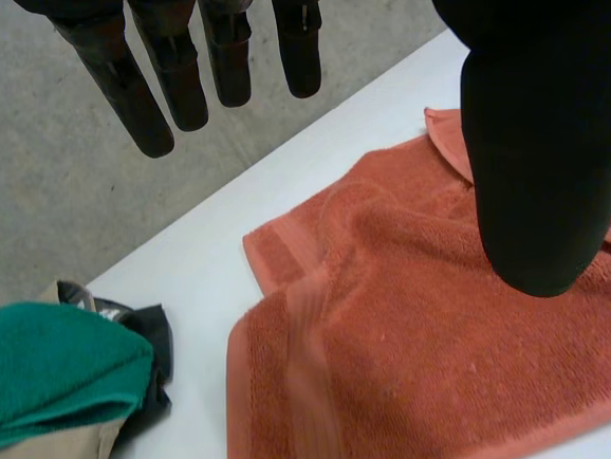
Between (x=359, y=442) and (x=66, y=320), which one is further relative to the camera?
(x=66, y=320)

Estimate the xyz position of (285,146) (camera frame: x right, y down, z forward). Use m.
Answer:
(-0.035, -0.148, 0.742)

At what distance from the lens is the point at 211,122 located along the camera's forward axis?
687mm

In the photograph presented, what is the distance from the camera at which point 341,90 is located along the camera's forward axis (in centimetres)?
79.8

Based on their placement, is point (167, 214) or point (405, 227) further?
point (167, 214)

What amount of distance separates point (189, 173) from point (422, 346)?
0.53 metres

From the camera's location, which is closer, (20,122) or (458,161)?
(458,161)

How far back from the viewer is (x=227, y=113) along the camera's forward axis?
69.7 cm

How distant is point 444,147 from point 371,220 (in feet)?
0.44

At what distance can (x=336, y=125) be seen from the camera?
0.71m

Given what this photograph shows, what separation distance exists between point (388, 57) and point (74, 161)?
0.61 m

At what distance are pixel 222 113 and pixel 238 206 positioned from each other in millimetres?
184

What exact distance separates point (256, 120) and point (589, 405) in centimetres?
63.8

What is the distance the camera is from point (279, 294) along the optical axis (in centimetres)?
30.8

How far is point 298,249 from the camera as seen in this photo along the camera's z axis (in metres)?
0.43

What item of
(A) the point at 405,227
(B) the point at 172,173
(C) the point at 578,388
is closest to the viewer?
(C) the point at 578,388

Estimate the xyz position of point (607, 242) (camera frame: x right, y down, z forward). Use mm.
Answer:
(174, 8, 236)

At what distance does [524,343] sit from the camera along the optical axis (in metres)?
0.23

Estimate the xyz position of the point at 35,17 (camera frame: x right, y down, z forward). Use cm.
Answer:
(-35.2, -27.7, 53.8)

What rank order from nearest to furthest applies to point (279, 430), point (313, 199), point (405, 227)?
1. point (279, 430)
2. point (405, 227)
3. point (313, 199)

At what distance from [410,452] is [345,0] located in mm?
758

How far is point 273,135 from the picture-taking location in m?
0.75

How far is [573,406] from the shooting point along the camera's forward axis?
195 millimetres
